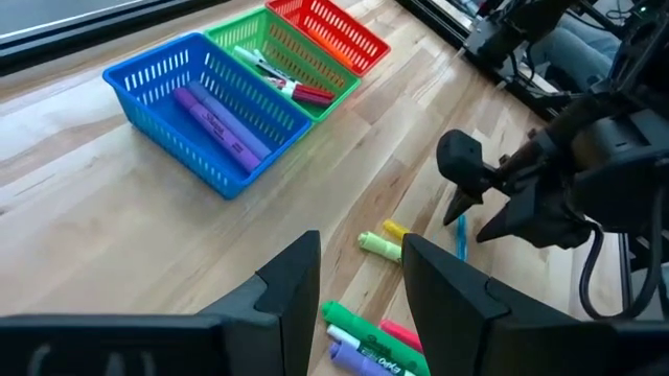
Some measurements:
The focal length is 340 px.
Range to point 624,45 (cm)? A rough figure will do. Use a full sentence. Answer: Looking through the camera, point 624,45 is about 28 cm away.
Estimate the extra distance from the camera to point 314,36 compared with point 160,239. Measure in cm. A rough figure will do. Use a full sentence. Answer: Along the optical axis, point 314,36 lies beyond point 160,239 by 23 cm.
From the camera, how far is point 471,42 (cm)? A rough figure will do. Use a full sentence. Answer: The scene depth at point 471,42 is 69 cm.
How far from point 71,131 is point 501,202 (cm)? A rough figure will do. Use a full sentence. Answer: The segment joining point 501,202 and point 71,131 has a length of 53 cm.
